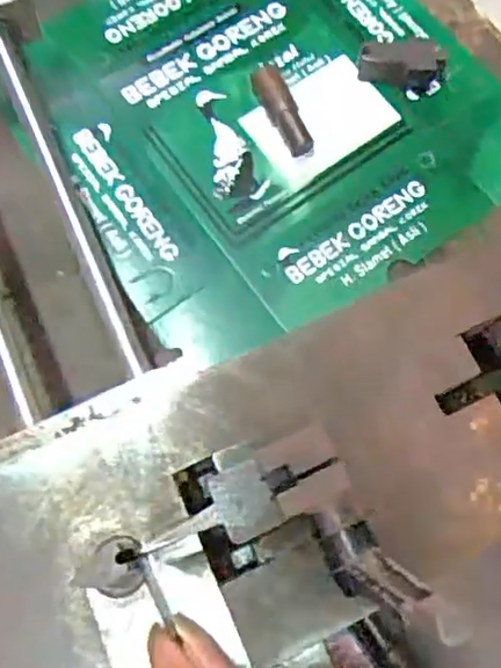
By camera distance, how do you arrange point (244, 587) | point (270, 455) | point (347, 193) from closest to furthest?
point (270, 455) → point (244, 587) → point (347, 193)

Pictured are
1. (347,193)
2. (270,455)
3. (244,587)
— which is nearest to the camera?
(270,455)

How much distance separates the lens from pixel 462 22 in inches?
19.18

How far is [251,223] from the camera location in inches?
17.45

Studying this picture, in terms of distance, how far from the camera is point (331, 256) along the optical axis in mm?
435

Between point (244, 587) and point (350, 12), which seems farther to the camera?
point (350, 12)

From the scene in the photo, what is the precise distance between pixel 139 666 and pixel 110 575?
1.27 inches

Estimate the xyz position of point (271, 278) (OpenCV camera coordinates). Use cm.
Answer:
(1.4, -3.5, 43.5)

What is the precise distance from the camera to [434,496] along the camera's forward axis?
0.283 m

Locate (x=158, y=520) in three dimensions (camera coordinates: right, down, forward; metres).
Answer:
(-0.035, 0.070, 0.279)

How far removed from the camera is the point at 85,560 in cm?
27.5

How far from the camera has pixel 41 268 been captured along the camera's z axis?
439 millimetres

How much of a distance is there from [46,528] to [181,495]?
0.052 meters

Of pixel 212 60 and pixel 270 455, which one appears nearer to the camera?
pixel 270 455

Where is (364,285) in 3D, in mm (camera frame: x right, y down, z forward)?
(70, -31, 431)

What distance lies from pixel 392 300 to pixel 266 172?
183 mm

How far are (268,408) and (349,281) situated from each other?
0.161 m

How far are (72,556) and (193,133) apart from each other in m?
0.284

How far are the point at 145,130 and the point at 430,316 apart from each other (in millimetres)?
251

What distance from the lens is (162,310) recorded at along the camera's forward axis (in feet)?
1.403

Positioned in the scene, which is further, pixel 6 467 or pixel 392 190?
pixel 392 190

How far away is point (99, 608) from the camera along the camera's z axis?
0.271 m

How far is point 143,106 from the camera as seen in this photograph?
0.466m
